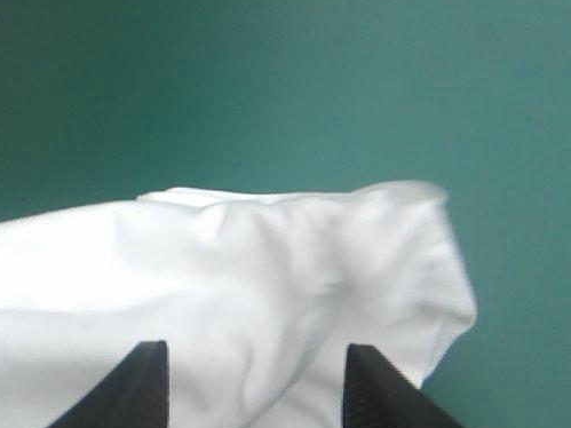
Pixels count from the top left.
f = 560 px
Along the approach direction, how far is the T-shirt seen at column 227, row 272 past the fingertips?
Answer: About 2.8 in.
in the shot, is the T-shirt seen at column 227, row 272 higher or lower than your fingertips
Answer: Higher.
